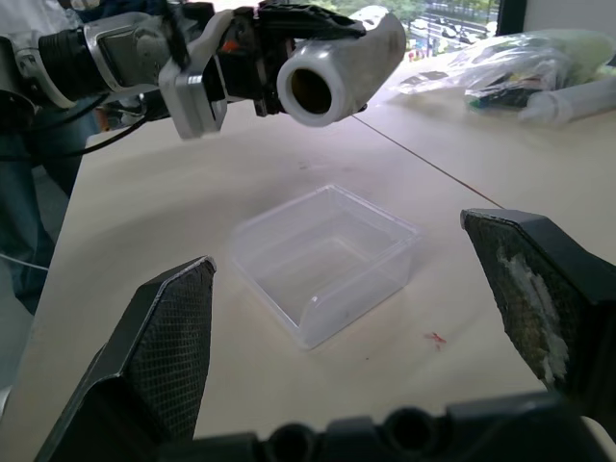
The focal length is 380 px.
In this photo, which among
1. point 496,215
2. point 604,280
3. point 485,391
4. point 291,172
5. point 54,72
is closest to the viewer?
point 604,280

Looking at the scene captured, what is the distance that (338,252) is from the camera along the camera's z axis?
12.78 inches

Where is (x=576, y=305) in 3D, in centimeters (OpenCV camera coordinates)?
(4.4, 1.2, 6.0)

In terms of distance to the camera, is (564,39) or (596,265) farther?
(564,39)

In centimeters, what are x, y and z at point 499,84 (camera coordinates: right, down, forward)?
(27.7, -20.9, 52.6)

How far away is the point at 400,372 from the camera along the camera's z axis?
0.745 ft

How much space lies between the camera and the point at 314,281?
0.990 ft

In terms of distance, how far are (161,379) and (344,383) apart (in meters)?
0.180

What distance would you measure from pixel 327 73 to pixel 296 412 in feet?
0.658

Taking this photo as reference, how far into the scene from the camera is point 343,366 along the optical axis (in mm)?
238

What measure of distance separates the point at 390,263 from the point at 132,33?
0.855 feet

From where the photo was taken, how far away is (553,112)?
478 mm

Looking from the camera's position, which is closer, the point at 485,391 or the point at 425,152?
the point at 485,391

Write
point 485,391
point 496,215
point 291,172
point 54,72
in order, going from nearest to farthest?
point 496,215
point 485,391
point 54,72
point 291,172

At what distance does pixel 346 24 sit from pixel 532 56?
1.383 feet

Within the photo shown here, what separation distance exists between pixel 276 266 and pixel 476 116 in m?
0.402

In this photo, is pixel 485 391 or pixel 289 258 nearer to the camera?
pixel 485 391

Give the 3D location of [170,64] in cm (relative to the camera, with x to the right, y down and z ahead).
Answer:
(-9.3, -11.8, 26.2)

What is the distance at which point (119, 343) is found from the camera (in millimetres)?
65

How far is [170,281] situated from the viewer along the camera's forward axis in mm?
81

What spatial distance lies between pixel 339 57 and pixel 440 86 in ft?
1.516

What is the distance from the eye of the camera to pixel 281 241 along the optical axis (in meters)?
0.324

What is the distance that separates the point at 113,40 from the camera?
0.287m
